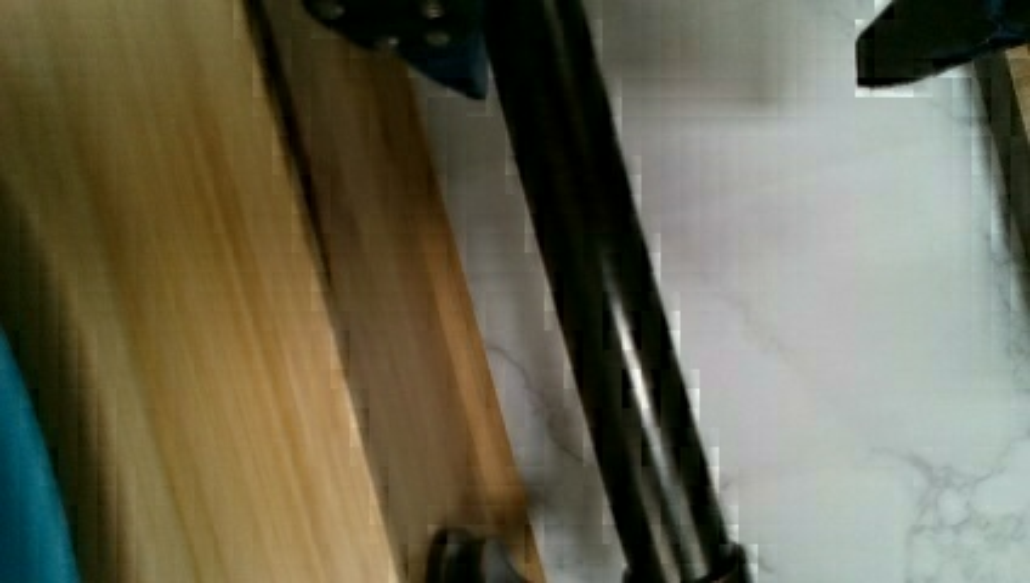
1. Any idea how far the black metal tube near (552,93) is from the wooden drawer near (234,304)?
About 0.072 m.
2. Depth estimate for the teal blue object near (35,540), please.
About 0.089 m.
